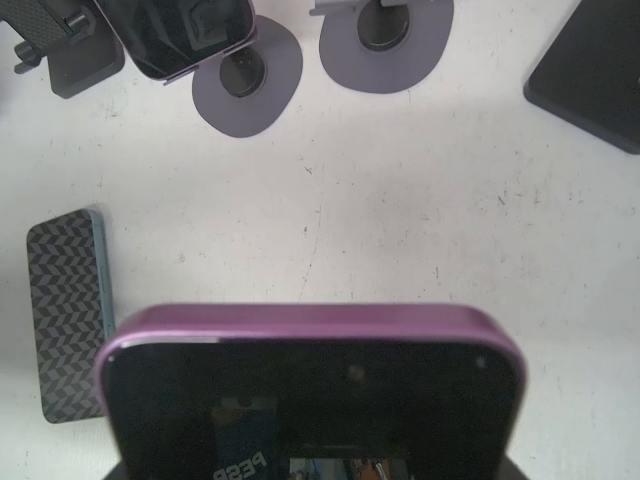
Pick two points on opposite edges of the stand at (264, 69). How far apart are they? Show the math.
Actual size ≈ 8.3 cm
Opposite edges: (206, 120), (297, 42)
Size in pixels = √((297 - 206)² + (120 - 42)²) = 120 px
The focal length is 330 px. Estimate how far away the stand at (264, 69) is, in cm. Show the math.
Distance from the camera = focal length · actual size / size in pixels = 330 · 8.3 / 120 = 22.8 cm
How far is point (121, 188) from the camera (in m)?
0.260
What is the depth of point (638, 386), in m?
0.162
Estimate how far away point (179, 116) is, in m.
0.251
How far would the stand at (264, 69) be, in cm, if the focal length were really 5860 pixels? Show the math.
Distance from the camera = focal length · actual size / size in pixels = 5860 · 8.3 / 120 = 405.3 cm
